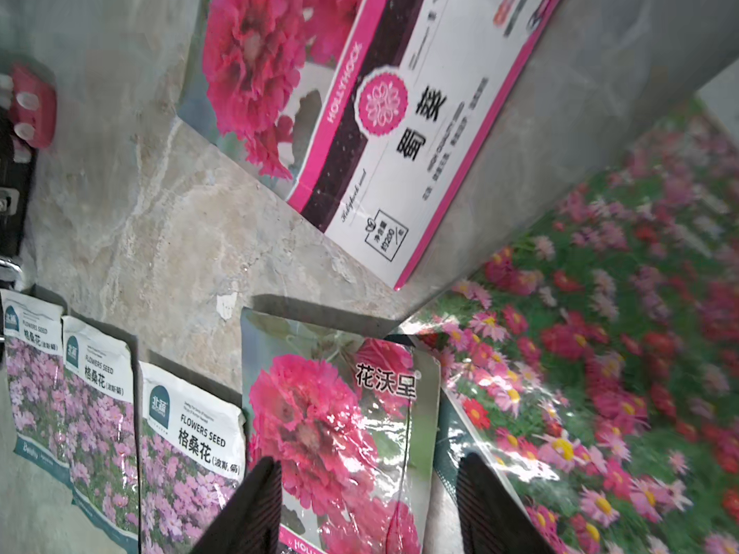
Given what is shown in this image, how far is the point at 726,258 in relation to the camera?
9.7cm

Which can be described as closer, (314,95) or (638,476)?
(638,476)

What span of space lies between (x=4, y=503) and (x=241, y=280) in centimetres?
57.5

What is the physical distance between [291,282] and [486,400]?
10.0 cm

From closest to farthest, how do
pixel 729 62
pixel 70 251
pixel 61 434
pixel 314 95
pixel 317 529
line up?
pixel 729 62
pixel 314 95
pixel 317 529
pixel 70 251
pixel 61 434

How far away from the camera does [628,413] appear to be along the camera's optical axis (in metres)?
0.110

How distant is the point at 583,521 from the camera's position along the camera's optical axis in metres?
0.117

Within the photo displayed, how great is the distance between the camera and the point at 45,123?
28.2cm

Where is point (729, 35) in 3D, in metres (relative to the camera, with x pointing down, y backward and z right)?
(-0.059, -0.094, 0.095)

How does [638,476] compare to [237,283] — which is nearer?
[638,476]

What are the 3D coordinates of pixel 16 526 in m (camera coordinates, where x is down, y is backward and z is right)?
(0.300, -0.439, -0.456)

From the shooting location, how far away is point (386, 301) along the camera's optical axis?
14.8 cm

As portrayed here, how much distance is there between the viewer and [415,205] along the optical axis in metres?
0.138

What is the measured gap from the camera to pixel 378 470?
154 millimetres

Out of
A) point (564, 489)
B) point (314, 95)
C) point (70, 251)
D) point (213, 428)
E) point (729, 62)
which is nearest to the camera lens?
point (729, 62)

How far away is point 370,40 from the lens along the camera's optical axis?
0.141 meters

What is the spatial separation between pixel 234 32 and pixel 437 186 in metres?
0.133

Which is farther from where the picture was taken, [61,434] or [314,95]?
[61,434]

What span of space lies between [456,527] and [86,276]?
0.313 metres

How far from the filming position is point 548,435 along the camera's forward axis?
4.77 inches

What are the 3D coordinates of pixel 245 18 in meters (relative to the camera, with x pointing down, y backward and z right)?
(-0.120, -0.171, -0.062)

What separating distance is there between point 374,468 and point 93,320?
0.262 metres

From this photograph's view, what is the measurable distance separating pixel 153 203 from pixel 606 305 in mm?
249
